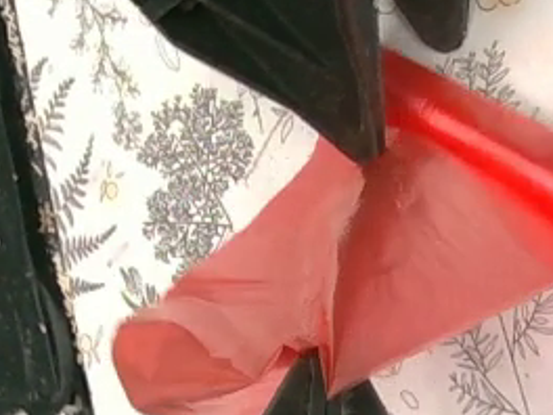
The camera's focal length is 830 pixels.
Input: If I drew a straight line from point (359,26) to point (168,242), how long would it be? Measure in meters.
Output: Around 0.175 m, point to point.
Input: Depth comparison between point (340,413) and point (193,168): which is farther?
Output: The farther one is point (193,168).
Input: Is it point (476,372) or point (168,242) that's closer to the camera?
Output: Point (476,372), it seems.
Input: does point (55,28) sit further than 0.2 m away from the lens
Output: Yes
